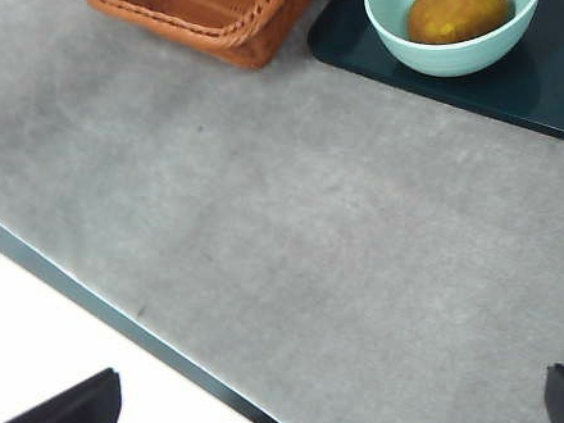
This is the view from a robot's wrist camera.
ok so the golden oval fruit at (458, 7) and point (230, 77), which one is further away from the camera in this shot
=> point (230, 77)
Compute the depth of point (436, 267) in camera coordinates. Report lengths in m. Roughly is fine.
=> 0.36 m
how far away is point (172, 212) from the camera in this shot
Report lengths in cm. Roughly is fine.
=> 46 cm
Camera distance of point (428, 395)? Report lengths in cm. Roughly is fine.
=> 33 cm
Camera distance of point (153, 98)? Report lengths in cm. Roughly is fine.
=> 53 cm
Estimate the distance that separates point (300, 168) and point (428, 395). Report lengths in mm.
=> 192 mm
